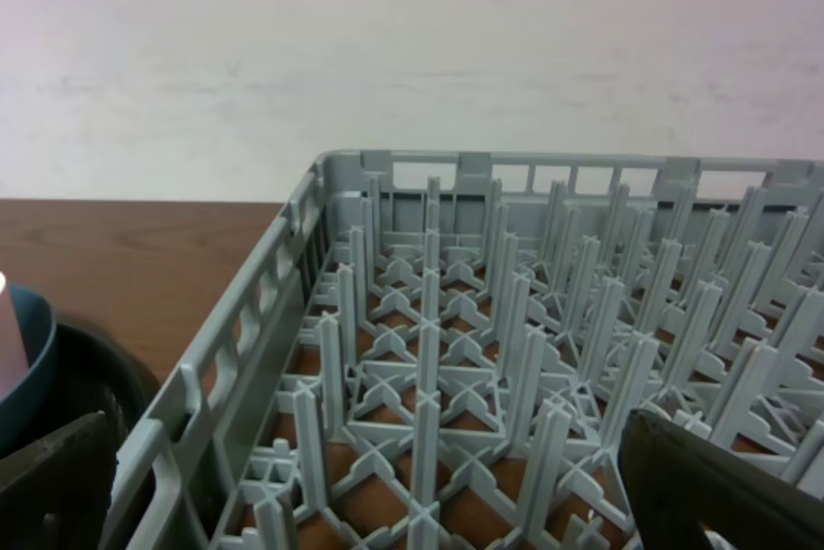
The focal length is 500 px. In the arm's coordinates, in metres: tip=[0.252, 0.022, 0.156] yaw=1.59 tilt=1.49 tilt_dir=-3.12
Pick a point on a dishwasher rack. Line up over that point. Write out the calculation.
Dishwasher rack: at (525, 352)
Spot straight below the gripper: below the image
Gap right in the image ≈ 0.082 m
Gap up in the image ≈ 0.152 m
Image right, in the arm's axes = (cos(yaw), sin(yaw)) = (cos(1.59), sin(1.59)) = (-0.019, 1.000)
Image up, in the arm's axes = (-sin(yaw), cos(yaw)) = (-1.000, -0.019)
Move = gap right × image right + gap up × image up = 0.082 × (-0.019, 1.000) + 0.152 × (-1.000, -0.019) = (-0.154, 0.079) m
Goal = tip + move = (0.252, 0.022) + (-0.154, 0.079) = (0.098, 0.101) m
Length of the move = √((-0.154)² + 0.079²) = 0.173 m
Lined up already (within 0.02 m)? 0.173 ≥ 0.02, so no
